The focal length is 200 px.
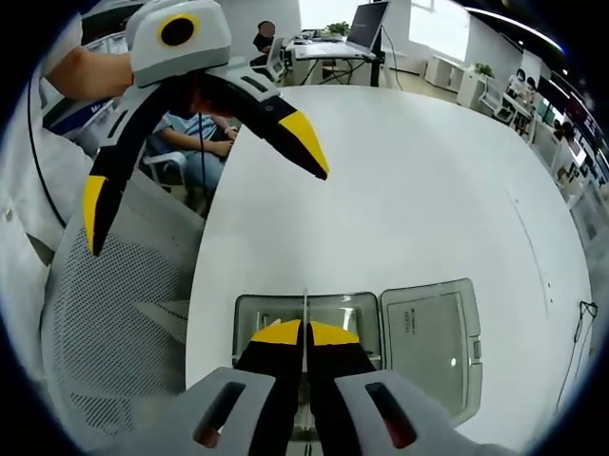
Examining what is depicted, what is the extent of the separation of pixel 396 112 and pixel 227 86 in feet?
1.447

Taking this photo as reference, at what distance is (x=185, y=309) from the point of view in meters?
0.206

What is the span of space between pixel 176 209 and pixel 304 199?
0.170 m

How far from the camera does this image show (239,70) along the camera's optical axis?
113 millimetres

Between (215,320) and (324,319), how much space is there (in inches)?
4.52

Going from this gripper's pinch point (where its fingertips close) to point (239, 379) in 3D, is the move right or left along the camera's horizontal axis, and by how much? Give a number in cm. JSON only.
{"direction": "left", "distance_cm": 2.6}

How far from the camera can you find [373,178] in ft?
0.901

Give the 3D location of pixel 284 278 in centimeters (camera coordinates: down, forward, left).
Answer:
(4.9, 20.7, 2.2)

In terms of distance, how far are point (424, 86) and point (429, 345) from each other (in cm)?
438.1

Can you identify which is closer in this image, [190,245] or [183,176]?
[190,245]

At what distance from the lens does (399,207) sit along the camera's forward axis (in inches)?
9.66

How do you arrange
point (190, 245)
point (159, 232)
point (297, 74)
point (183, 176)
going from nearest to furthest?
point (159, 232) → point (190, 245) → point (183, 176) → point (297, 74)

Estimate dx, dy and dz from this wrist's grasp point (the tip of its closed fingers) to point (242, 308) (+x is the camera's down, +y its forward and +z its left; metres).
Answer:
(0.001, 0.026, 0.056)

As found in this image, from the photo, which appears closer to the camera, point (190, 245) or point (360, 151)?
point (190, 245)

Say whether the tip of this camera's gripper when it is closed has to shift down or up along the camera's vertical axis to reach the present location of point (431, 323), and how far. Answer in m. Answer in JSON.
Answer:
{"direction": "down", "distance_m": 0.023}

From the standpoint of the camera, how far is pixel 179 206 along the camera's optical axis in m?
0.222

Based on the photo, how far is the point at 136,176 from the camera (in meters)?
0.165

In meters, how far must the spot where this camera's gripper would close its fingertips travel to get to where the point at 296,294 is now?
0.072

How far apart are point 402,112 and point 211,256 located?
20.38 inches

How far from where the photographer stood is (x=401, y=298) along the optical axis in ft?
0.513

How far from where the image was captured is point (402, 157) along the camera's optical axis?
11.81 inches

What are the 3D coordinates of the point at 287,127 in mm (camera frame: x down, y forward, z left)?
(-65, 112, 11)

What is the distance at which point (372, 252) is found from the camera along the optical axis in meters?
0.216

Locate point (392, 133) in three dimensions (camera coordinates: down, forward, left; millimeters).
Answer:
(-198, 340, -174)

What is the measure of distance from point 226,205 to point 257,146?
13.8cm

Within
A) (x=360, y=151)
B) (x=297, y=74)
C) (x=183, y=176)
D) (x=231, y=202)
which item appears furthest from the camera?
(x=297, y=74)

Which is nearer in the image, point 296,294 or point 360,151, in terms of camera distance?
point 296,294
